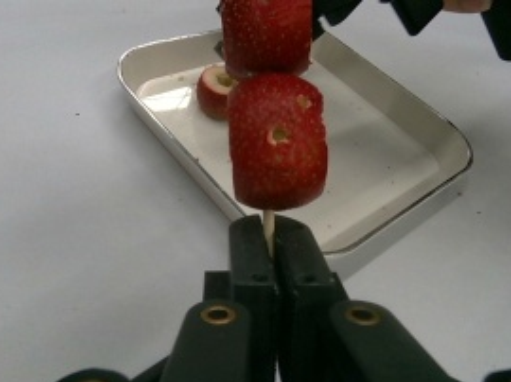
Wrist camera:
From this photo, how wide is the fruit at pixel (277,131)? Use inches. 0.8 in
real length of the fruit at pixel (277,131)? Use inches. 1.1 in
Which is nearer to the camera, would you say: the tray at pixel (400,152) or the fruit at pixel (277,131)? the fruit
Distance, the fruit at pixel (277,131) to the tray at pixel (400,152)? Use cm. 17.3 cm
